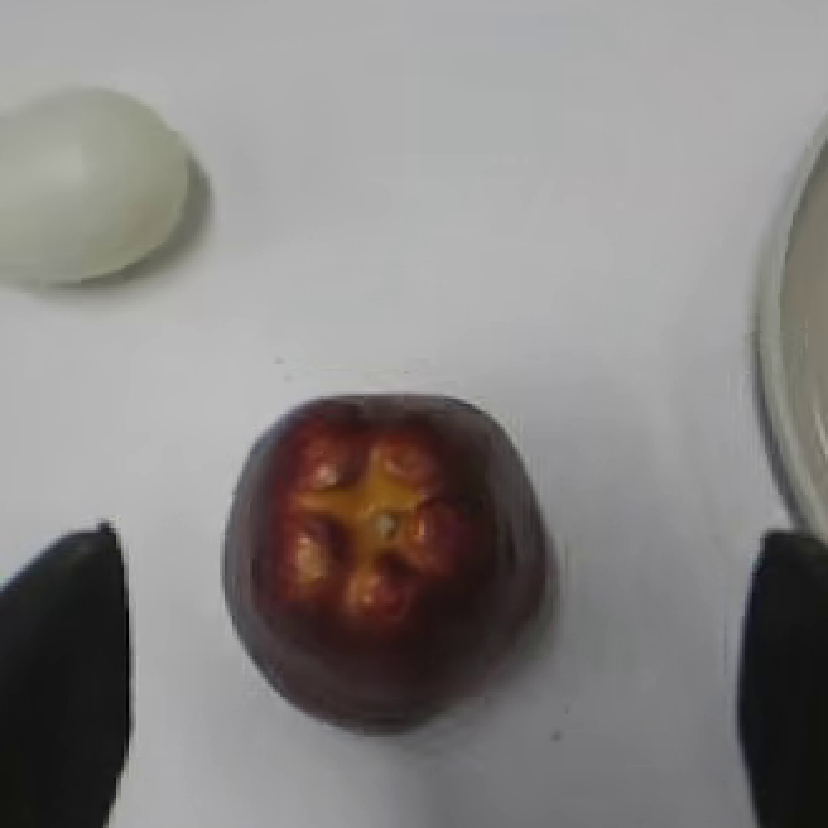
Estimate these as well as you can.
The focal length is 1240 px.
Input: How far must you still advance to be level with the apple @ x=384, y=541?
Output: 9.6 centimetres or so.
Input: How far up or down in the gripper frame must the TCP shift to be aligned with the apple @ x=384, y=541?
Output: Shift 5.2 centimetres down.
